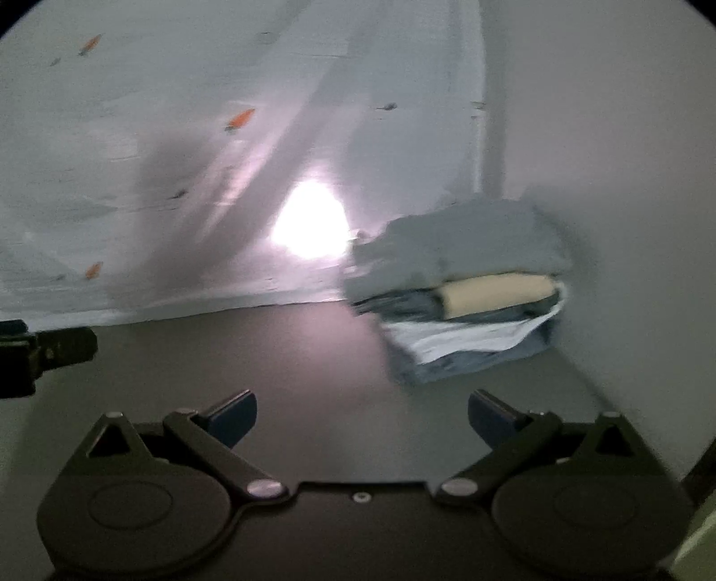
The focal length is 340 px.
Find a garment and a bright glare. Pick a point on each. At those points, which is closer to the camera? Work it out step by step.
Garment: at (481, 237), depth ≈ 51.8 cm
Bright glare: at (312, 225), depth ≈ 69.3 cm
Depths: 51.8 < 69.3
Answer: garment
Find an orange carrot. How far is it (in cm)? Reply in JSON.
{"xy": [237, 122], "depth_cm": 53.3}
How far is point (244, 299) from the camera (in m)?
0.728
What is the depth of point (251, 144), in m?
0.565
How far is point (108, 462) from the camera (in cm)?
5.1
